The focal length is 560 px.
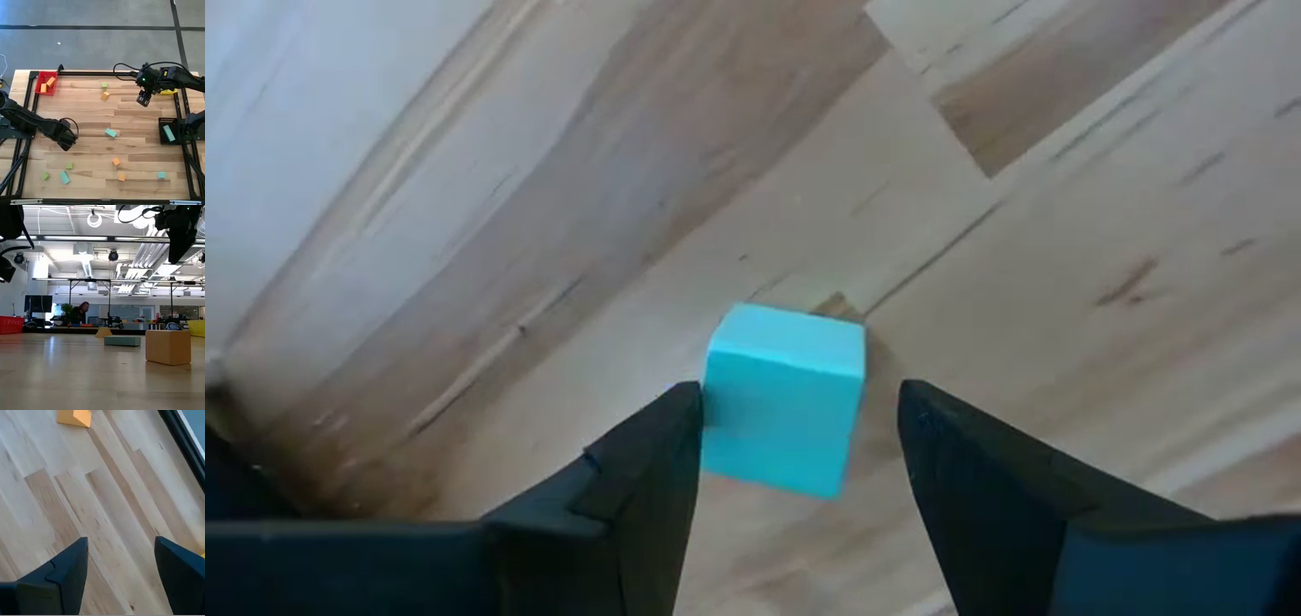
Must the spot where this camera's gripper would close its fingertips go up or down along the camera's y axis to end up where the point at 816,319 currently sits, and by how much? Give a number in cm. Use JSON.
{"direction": "up", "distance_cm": 1.8}

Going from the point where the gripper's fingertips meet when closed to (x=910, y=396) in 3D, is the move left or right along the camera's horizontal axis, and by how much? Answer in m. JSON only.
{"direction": "right", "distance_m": 0.018}

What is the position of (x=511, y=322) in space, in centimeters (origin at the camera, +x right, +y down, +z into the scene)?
(-6.2, 0.2, 14.0)

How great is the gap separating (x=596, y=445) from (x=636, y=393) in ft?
0.214

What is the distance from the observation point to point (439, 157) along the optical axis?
0.129 meters

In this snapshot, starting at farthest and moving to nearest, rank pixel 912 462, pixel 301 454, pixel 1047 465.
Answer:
1. pixel 301 454
2. pixel 912 462
3. pixel 1047 465

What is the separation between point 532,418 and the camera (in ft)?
0.486

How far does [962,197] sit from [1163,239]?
0.136 ft

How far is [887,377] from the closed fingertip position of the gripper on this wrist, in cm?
3.0

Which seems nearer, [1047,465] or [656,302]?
[1047,465]

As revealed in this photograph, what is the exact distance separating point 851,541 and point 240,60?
190mm

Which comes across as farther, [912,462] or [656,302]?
[656,302]

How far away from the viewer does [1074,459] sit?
7.2cm

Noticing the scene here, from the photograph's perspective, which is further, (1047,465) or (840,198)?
(840,198)

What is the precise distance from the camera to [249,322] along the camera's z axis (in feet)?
0.498

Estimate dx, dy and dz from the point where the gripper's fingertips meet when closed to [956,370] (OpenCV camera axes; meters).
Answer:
(0.036, -0.006, 0.018)

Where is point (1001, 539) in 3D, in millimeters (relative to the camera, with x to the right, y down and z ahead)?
(31, 29, 70)

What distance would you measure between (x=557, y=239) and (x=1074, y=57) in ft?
0.381

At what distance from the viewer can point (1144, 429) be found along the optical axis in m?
0.126

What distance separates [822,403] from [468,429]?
0.105 metres

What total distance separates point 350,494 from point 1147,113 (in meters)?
0.228

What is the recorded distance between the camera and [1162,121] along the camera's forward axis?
0.107 m

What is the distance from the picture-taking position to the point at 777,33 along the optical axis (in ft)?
0.365

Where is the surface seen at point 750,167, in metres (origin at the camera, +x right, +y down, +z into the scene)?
(-0.001, -0.032, 0.120)

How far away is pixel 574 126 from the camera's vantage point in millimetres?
123

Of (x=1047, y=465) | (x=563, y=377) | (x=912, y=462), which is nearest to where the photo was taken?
(x=1047, y=465)

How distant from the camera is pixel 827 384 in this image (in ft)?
0.340
